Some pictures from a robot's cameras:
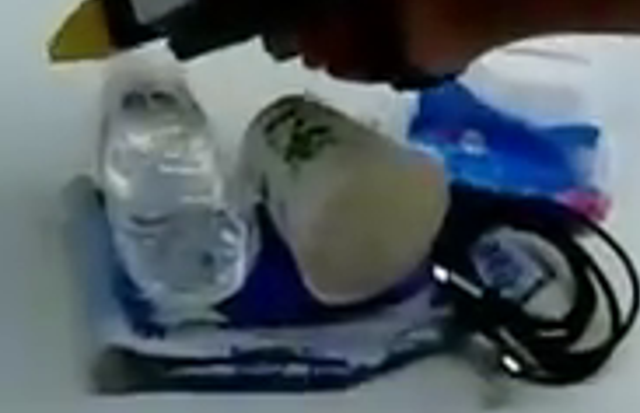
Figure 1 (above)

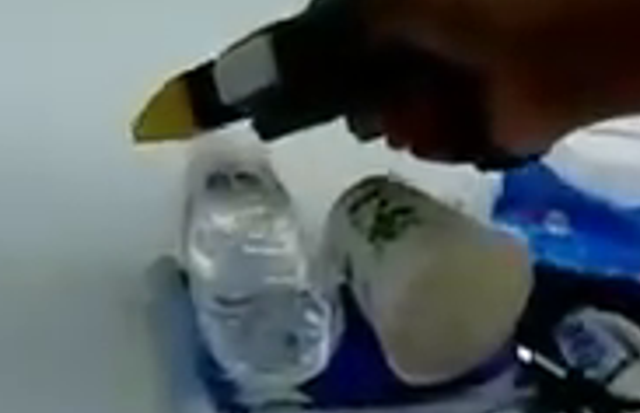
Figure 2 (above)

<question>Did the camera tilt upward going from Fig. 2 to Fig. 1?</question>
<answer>No.</answer>
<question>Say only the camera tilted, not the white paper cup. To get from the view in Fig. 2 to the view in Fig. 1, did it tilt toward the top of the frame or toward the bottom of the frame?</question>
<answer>Toward the bottom of the frame.</answer>
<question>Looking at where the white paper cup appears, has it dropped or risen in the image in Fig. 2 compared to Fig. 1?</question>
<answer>Dropped.</answer>
